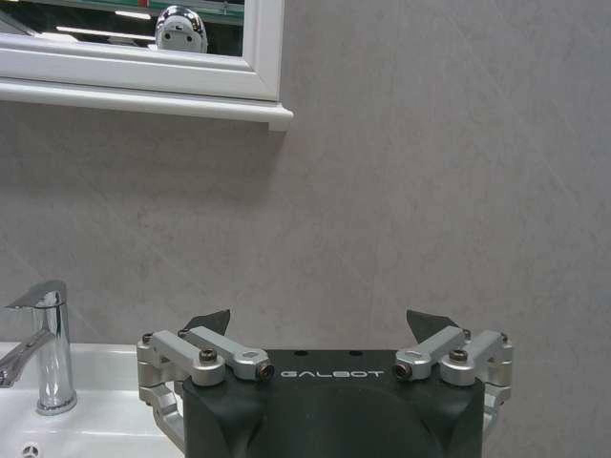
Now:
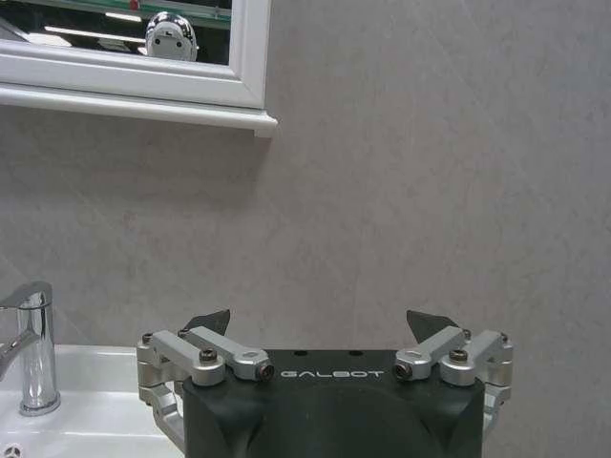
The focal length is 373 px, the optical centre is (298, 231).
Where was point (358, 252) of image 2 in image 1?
[376, 248]
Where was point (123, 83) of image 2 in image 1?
[135, 77]
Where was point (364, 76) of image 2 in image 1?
[381, 66]
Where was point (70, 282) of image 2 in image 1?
[84, 281]
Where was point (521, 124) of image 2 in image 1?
[546, 113]
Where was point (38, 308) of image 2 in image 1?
[53, 307]
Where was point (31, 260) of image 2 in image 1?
[46, 258]
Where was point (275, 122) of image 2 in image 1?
[291, 115]
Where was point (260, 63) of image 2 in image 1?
[274, 53]
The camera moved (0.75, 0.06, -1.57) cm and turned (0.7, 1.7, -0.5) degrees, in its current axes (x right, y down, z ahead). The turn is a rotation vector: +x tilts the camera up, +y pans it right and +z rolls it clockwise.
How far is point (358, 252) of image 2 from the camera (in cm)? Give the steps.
Same point in image 1: (376, 248)
Lens distortion: small
Corrected for the turn = (376, 248) rotated by (-0.7, -1.7, 0.5) degrees = (364, 253)
Parallax in x = 364 - 358 = 6 px, too small to triangulate
Depth by eye: about 64.6 cm
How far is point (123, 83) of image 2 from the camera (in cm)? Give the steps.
Same point in image 1: (135, 77)
Lens distortion: small
Corrected for the turn = (135, 77) rotated by (-0.7, -1.7, 0.5) degrees = (124, 79)
Parallax in y = 79 - 83 = -4 px, too small to triangulate
Depth by eye: about 45.9 cm
